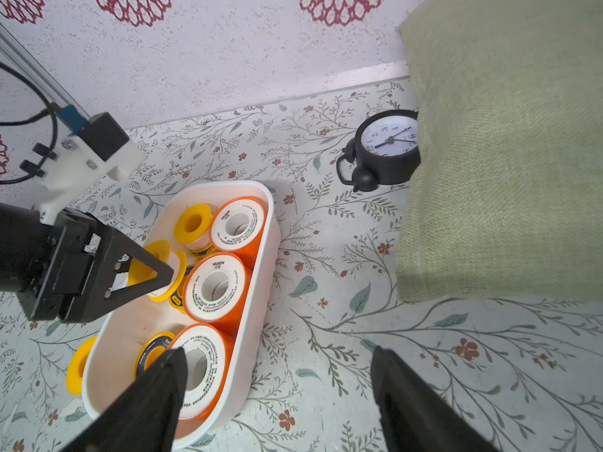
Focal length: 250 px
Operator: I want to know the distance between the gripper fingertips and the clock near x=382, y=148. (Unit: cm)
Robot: 29 centimeters
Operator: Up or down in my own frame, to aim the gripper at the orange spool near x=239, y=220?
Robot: Down
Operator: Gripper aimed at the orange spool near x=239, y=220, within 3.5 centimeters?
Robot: Nope
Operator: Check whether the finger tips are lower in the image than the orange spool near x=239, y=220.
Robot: Yep
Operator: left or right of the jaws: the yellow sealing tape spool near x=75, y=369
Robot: Left
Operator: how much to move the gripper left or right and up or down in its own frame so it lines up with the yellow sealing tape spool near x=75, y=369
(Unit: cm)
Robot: Left by 24 centimeters, then down by 19 centimeters
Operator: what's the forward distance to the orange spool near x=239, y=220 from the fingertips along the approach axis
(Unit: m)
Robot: 0.22 meters
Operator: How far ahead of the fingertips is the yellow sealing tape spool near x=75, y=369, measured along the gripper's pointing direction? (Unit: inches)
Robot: 5 inches
